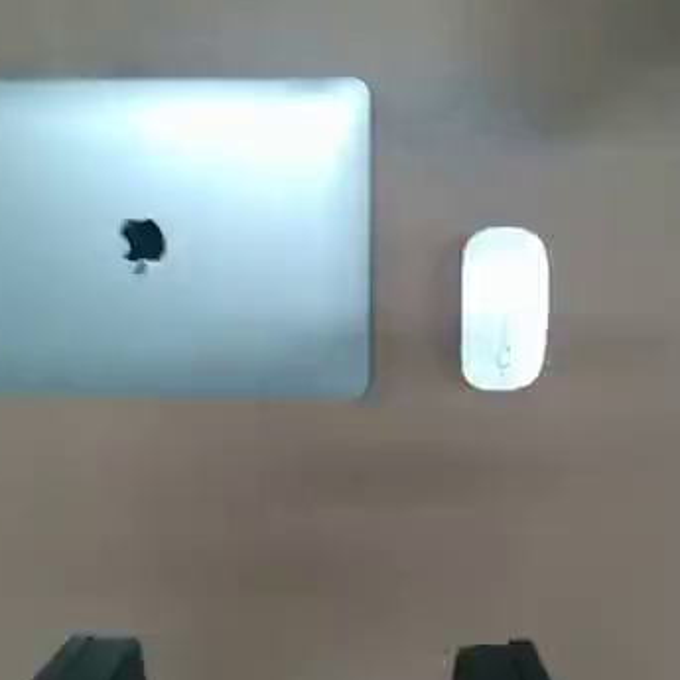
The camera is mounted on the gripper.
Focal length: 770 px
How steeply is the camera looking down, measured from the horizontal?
79 degrees
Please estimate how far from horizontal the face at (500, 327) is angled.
1 degree
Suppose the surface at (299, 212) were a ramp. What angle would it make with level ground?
0 degrees
